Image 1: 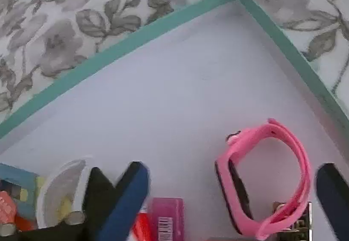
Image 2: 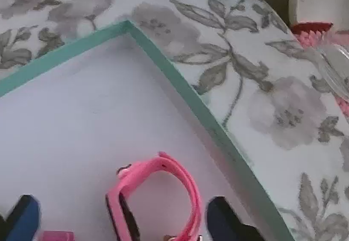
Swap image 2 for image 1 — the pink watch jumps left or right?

right

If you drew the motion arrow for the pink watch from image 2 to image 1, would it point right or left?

right

